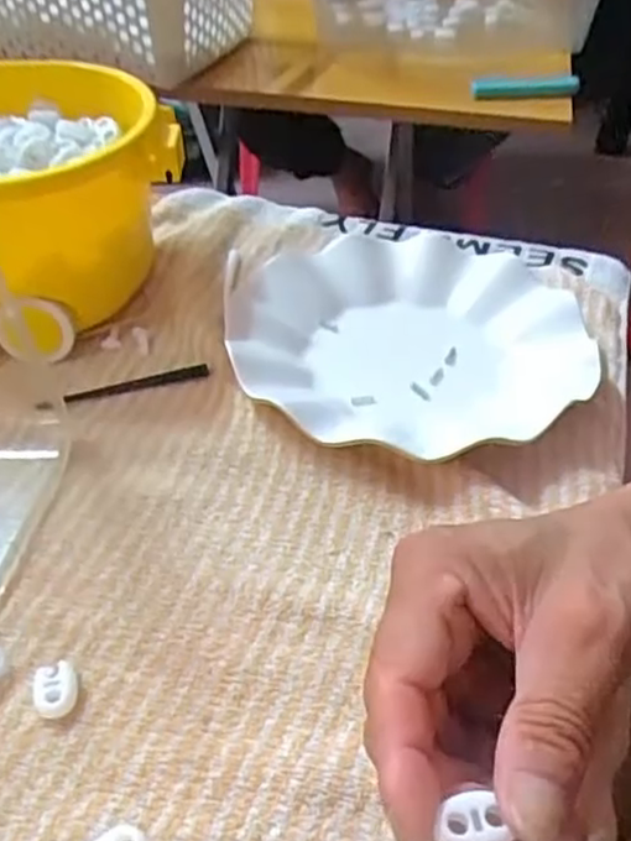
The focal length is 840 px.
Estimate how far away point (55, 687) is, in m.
0.294
